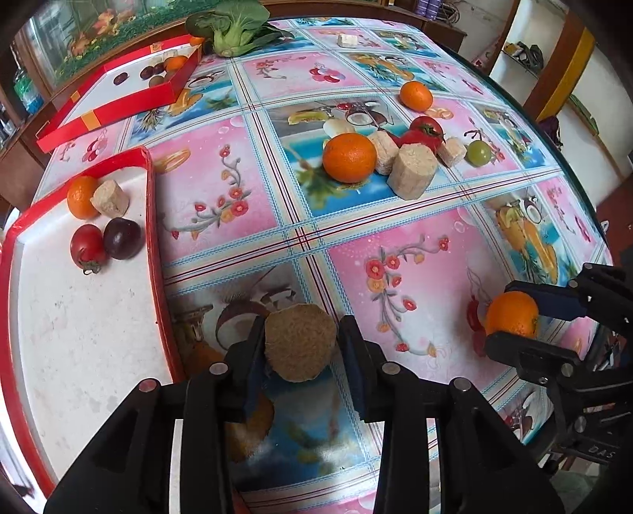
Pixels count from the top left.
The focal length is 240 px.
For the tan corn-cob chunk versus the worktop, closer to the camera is the tan corn-cob chunk.
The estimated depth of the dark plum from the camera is 11.9 cm.
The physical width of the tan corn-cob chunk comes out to 3.1 cm.
